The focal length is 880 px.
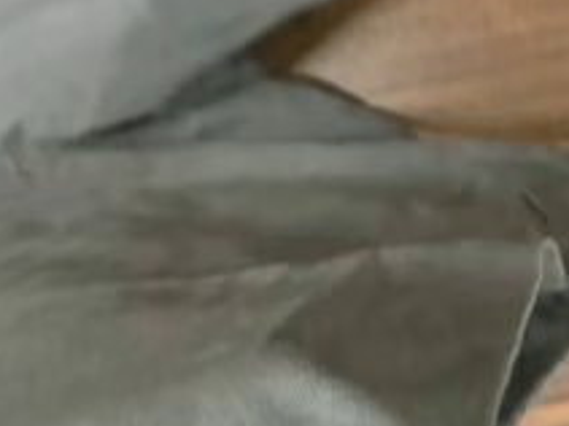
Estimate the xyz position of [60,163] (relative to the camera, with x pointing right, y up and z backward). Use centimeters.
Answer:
(-10.1, 2.4, -43.4)

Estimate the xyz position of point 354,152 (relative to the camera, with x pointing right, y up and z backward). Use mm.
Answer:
(30, 25, -367)

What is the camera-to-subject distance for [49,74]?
0.42 m

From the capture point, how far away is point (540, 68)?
33.0cm

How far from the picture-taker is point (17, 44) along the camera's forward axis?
0.43 metres

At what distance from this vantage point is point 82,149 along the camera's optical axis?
1.417ft

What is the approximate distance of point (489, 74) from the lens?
339mm

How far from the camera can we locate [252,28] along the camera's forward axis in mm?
385

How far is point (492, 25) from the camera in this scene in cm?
33.5

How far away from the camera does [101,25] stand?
0.41 meters

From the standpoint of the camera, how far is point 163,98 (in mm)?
411
